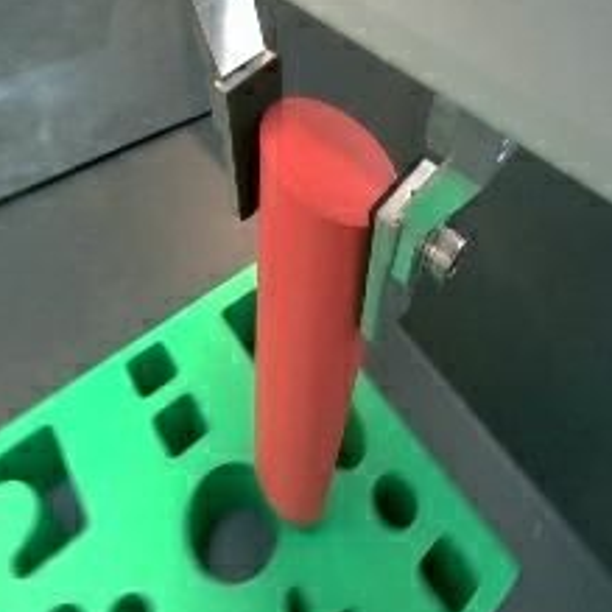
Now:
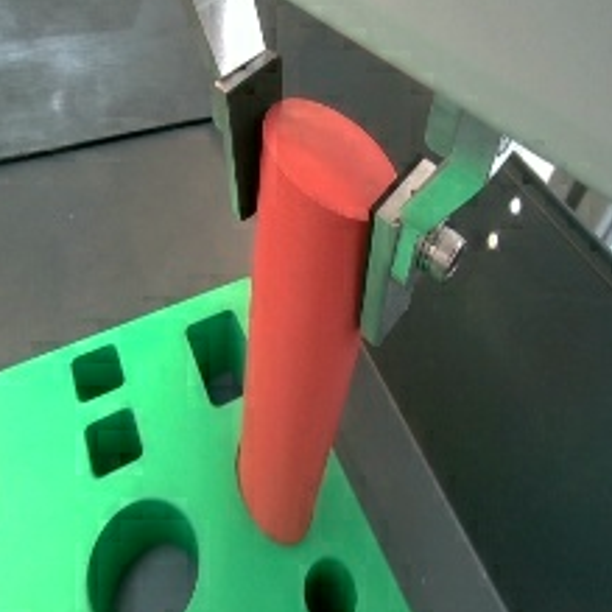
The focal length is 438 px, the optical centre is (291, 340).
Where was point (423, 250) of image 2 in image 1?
on the gripper
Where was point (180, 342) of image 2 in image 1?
[219, 326]
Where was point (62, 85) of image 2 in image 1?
[47, 115]
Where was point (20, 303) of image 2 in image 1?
[50, 330]
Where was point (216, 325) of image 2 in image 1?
[248, 304]
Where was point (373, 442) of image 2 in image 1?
[396, 377]
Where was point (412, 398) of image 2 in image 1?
[424, 330]
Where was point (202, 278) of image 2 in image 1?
[215, 269]
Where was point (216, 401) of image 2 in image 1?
hidden
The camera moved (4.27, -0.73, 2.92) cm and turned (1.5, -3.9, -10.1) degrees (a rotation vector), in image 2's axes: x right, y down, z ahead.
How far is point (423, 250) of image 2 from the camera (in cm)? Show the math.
Match in image 1: it moves with the camera, so can't triangulate
Estimated depth ≈ 11.9 cm
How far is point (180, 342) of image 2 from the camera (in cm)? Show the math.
Match in image 1: (219, 326)
Lens distortion: small
Without the rotation = (219, 326) rotated by (-1.5, 3.9, 10.1) degrees = (252, 328)
Shift in x = 252 − 180 = 72 px
Pixels from centre = 252 − 291 = -39 px
Depth = (focal length × move right − pixels from centre × move ahead) ÷ shift = (438 × 4.27 − (-39) × 2.92) ÷ 72 = (1870.26 − (-113.88)) ÷ 72 = 1984.14 ÷ 72 = 27.6 cm
